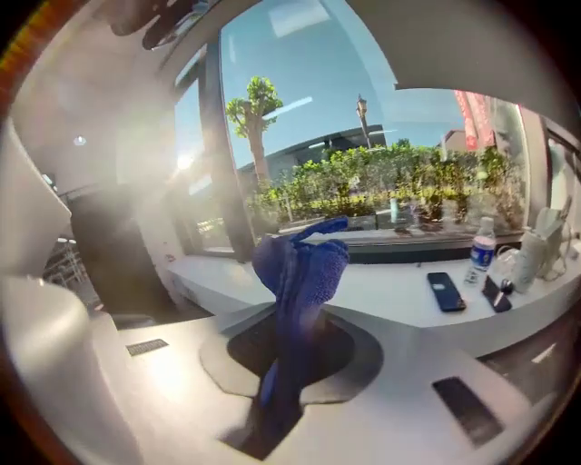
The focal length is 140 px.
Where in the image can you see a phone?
(446,291)

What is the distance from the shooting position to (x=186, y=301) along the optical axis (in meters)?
1.075

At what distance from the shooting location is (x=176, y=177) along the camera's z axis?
3.292 feet

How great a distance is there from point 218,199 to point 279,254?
729mm

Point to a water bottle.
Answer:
(480, 250)

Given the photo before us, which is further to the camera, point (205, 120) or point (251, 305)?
point (205, 120)

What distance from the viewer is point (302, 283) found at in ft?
0.282

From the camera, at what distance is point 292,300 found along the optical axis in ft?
0.279

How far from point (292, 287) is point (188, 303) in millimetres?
1546

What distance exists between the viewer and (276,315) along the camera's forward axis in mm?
86

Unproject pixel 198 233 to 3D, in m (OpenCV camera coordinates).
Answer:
(-0.892, -0.008, 1.138)

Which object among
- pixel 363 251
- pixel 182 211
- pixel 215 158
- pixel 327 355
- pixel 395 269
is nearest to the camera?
pixel 327 355

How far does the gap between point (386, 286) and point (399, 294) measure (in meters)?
0.055

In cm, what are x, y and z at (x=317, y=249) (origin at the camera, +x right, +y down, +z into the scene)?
(1.6, 1.0, 9.4)

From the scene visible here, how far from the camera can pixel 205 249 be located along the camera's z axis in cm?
109.1

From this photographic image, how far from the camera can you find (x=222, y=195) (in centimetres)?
68.5

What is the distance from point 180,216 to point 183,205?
14.7 cm

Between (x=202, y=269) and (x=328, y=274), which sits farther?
(x=202, y=269)

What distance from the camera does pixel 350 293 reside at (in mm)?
406

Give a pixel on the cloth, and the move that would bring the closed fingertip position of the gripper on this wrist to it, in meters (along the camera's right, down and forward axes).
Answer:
(300, 273), offset (0.011, -0.027, -0.017)
